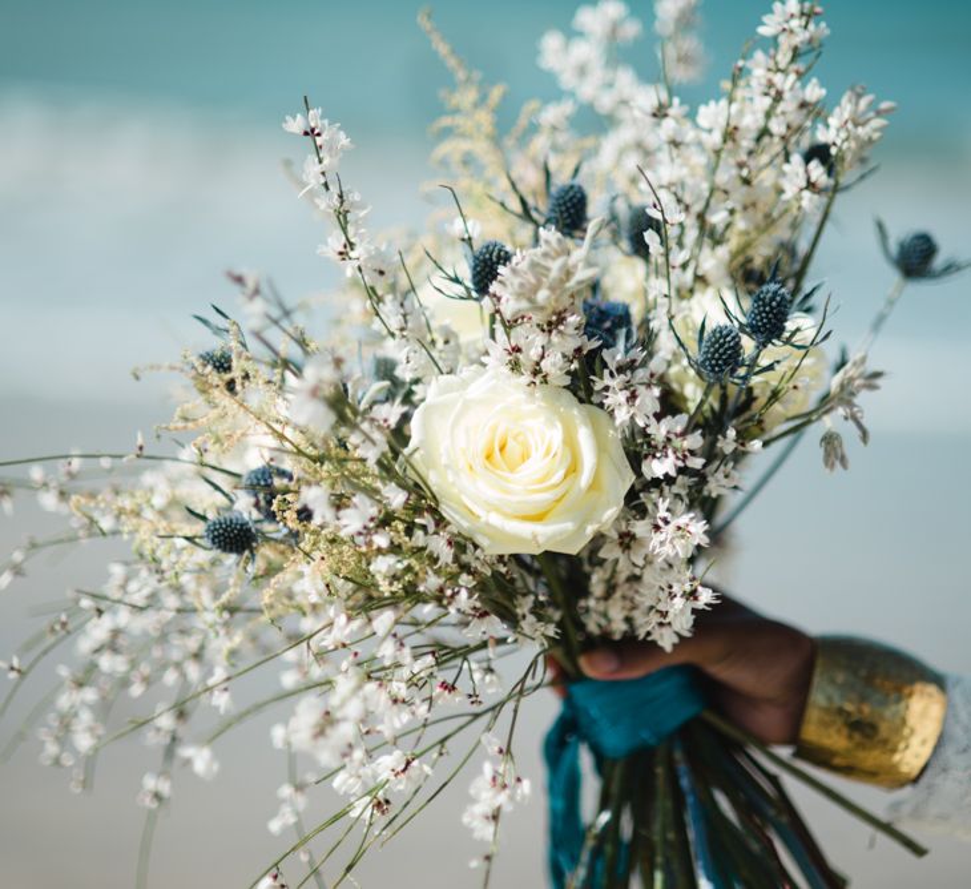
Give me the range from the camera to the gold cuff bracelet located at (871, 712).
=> 64 centimeters
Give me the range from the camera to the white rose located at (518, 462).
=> 50 centimeters
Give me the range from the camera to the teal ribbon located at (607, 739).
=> 63 centimeters
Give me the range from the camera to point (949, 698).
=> 65 centimeters
